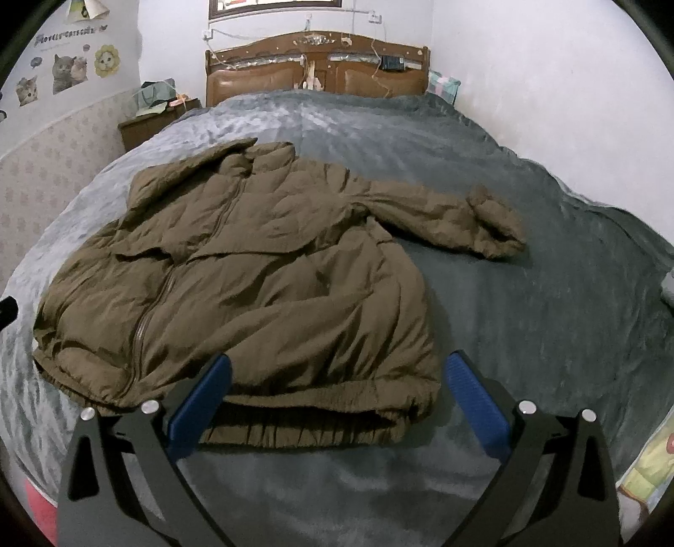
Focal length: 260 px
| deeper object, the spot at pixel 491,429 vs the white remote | not in frame |
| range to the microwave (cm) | not in this picture |
